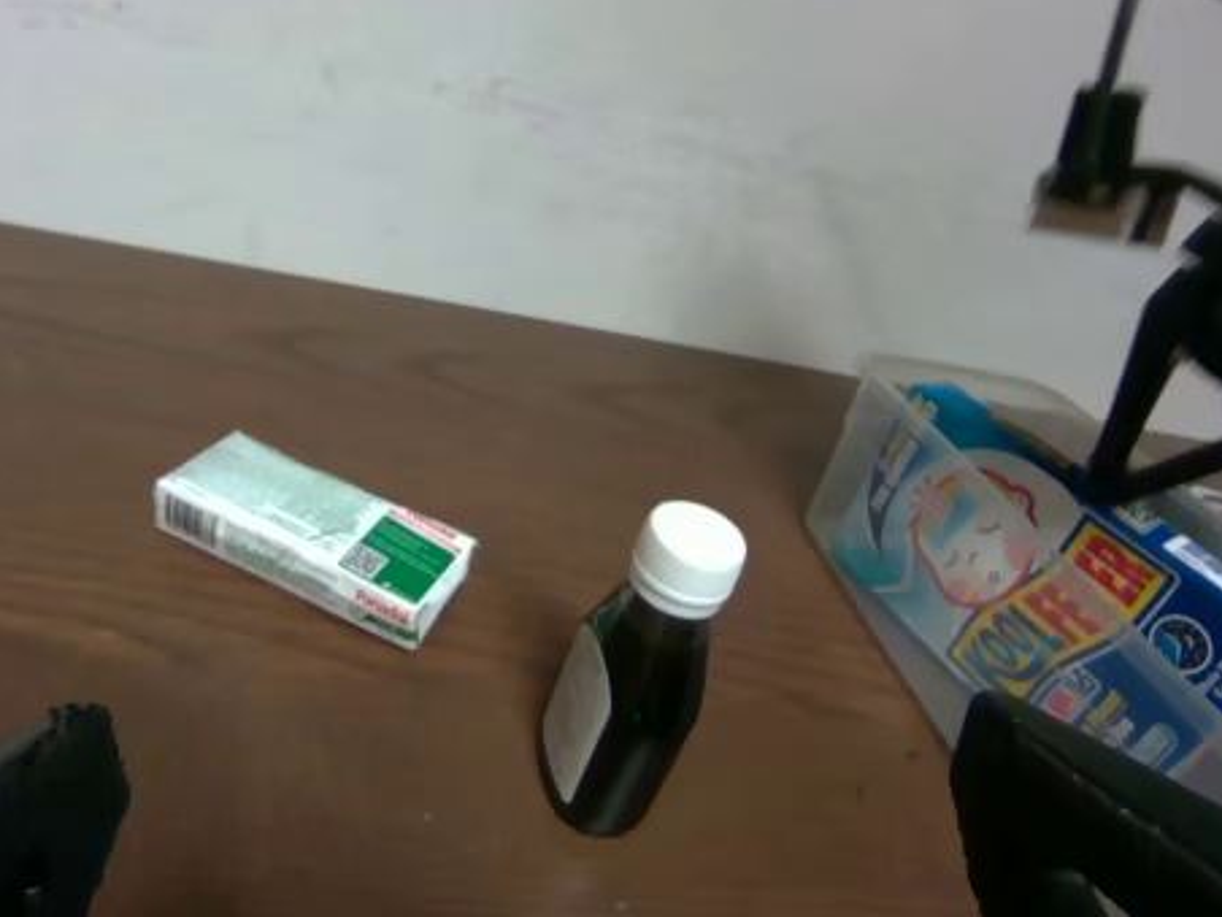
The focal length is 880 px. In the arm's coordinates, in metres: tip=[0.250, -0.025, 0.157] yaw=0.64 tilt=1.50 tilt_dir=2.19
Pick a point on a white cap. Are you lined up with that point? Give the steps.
White cap: at (688, 558)
Spot straight below the gripper: below the image
Gap right in the image: about 0.067 m
Gap up in the image: about 0.126 m
Image right, in the arm's axes = (cos(yaw), sin(yaw)) = (cos(0.64), sin(0.64)) = (0.802, 0.597)
Image up, in the arm's axes = (-sin(yaw), cos(yaw)) = (-0.597, 0.802)
Move = gap right * image right + gap up * image up = 0.067 * (0.802, 0.597) + 0.126 * (-0.597, 0.802) = (-0.021, 0.141) m
Goal = tip + move = (0.250, -0.025) + (-0.021, 0.141) = (0.229, 0.116) m
Length of the move = sqrt((-0.021)^2 + 0.141^2) = 0.143 m
Lined up (within 0.02 m)? 0.143 >= 0.02, so no
